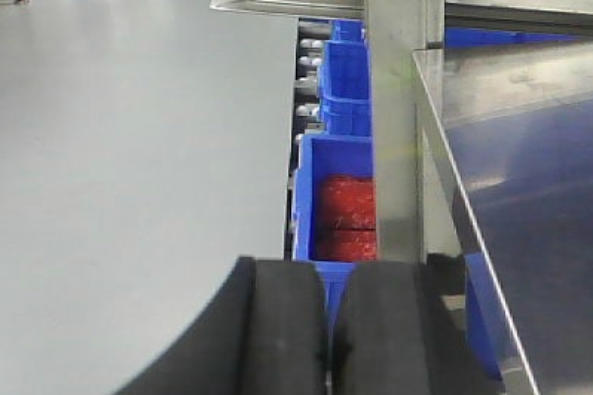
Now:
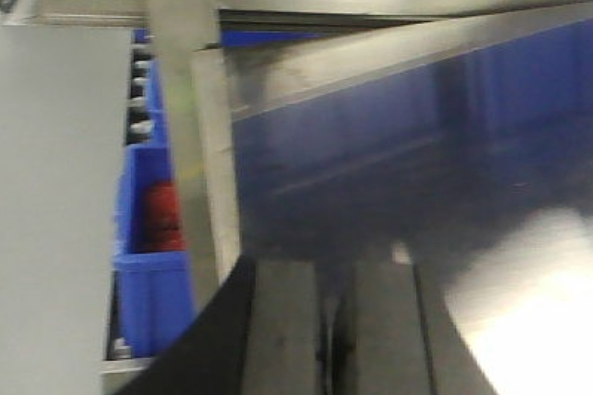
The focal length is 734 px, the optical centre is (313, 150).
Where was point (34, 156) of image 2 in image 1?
[194, 127]
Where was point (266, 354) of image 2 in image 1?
on the gripper
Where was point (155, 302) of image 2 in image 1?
hidden
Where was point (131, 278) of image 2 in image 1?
hidden
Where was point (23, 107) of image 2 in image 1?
[184, 76]
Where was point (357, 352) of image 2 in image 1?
on the gripper
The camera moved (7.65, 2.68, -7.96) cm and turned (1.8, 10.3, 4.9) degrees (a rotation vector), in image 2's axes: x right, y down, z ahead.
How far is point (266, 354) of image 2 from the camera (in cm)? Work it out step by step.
Match in image 1: it moves with the camera, so can't triangulate
Depth by eye: about 9.0 cm
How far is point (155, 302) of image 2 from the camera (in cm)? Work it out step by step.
Match in image 1: hidden, so can't triangulate
Depth by eye: about 92.6 cm
